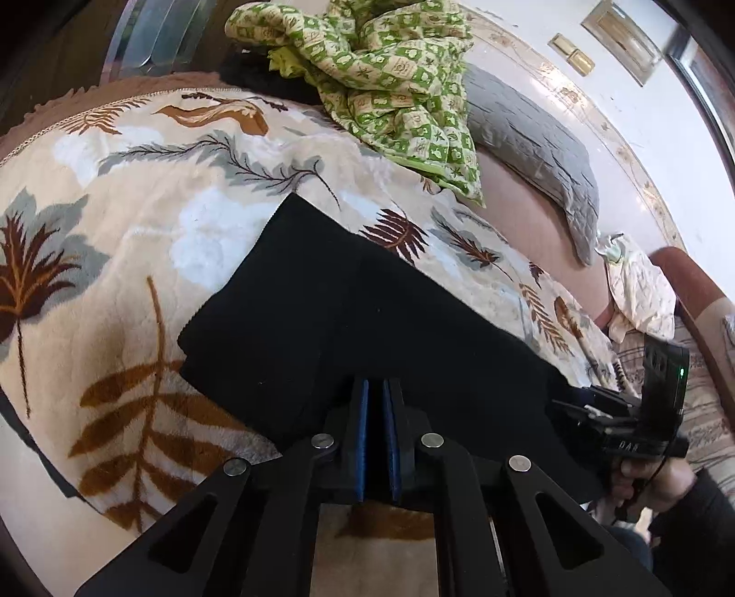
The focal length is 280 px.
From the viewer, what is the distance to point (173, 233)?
0.119m

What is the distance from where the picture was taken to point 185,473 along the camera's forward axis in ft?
0.238

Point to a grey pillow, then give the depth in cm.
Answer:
(533,143), 47.4 cm

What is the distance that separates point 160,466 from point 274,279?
0.297ft

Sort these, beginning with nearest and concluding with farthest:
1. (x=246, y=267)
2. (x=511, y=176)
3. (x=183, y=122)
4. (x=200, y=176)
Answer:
1. (x=246, y=267)
2. (x=200, y=176)
3. (x=183, y=122)
4. (x=511, y=176)

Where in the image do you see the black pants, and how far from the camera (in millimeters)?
[349,322], 131 millimeters

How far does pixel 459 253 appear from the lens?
324 millimetres

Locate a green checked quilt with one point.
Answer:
(391, 78)

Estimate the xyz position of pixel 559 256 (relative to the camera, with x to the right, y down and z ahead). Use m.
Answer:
(0.491, -0.152, 0.617)

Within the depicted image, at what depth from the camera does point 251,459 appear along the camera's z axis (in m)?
0.090

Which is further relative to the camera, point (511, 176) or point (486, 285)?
point (511, 176)

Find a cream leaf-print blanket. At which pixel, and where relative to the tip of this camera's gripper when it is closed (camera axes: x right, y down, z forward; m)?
[138,221], offset (-0.125, -0.085, -0.021)

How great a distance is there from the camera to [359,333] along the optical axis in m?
0.130

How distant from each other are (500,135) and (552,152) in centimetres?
13.3

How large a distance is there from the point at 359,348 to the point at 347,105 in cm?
53.0

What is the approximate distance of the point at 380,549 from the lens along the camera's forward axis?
9.1cm

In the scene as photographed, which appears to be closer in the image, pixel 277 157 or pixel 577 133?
pixel 277 157

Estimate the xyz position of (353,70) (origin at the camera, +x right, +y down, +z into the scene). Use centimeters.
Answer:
(-2.9, -38.7, 32.6)

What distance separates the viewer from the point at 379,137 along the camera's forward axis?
45.5 cm

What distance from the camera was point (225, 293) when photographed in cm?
10.6
